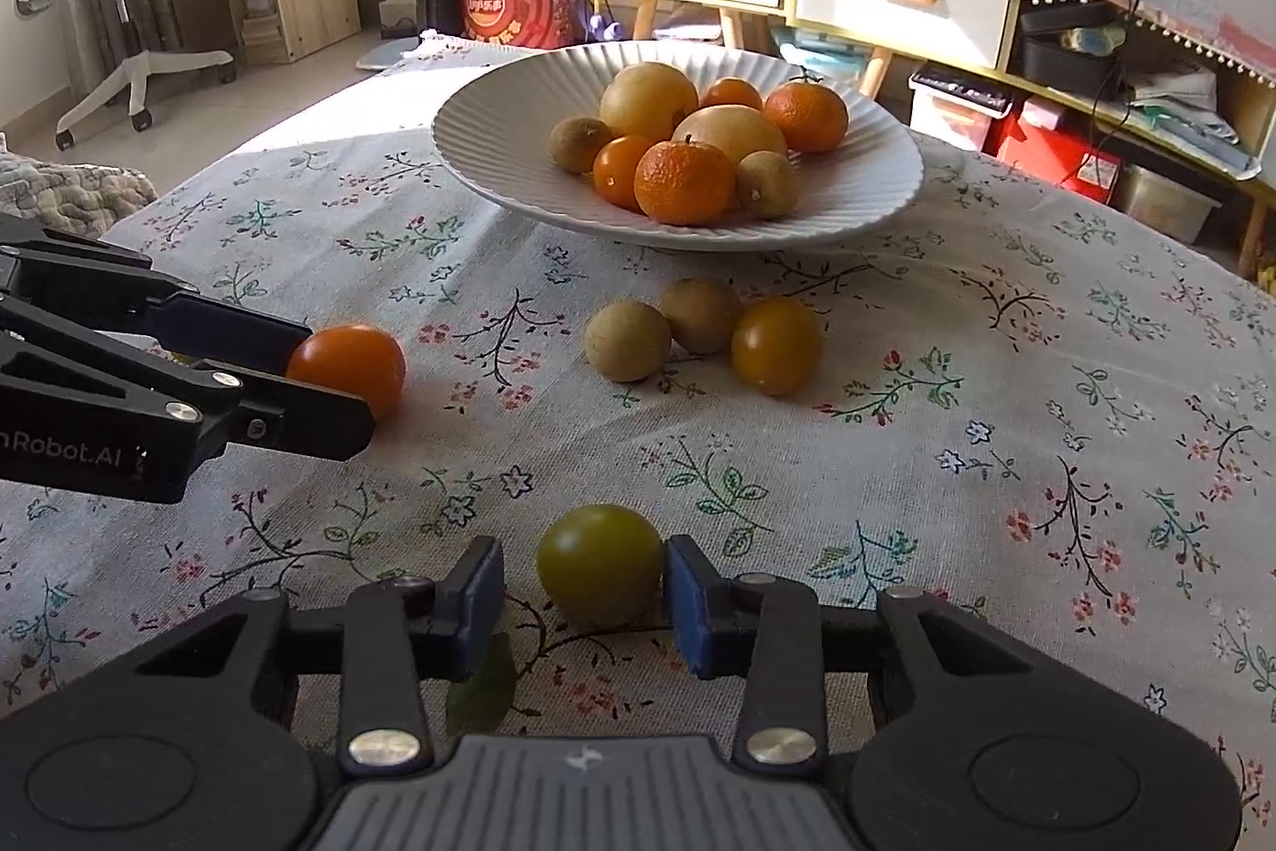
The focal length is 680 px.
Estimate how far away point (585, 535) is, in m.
0.14
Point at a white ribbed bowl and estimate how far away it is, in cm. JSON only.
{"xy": [488, 134], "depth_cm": 27.3}
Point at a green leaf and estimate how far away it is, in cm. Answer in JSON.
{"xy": [479, 705], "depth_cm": 13.7}
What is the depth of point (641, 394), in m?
0.20
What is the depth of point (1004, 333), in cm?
21.5
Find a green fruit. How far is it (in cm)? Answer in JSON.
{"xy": [599, 562], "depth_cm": 13.4}
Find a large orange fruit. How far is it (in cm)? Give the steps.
Position in the image: (684, 182)
Endpoints: (635, 180), (734, 187)
Span in pixels = √((734 - 635)² + (187 - 180)²) = 99 px
True span ≈ 3.5 cm
Distance from the camera = focal length × true span / span in pixels = 680 × 3.5 / 99 = 24.0 cm
